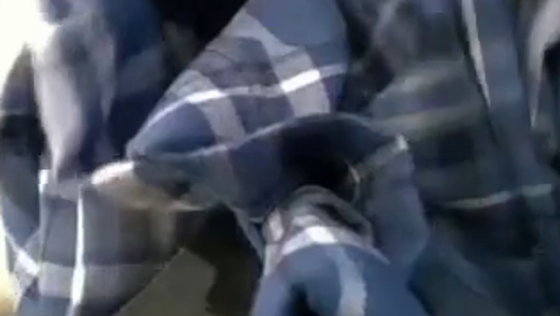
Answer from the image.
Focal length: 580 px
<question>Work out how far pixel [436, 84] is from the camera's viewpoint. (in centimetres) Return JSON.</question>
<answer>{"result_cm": 12.9}</answer>
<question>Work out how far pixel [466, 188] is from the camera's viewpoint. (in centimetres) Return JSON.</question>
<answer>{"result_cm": 12.8}</answer>
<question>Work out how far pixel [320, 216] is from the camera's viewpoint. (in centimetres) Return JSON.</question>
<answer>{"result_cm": 8.6}</answer>
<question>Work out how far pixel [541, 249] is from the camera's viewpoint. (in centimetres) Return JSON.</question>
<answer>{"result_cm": 12.7}</answer>
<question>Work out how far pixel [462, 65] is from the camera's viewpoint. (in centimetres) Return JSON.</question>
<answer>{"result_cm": 12.9}</answer>
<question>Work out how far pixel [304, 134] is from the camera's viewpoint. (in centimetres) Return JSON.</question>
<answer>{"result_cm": 9.5}</answer>
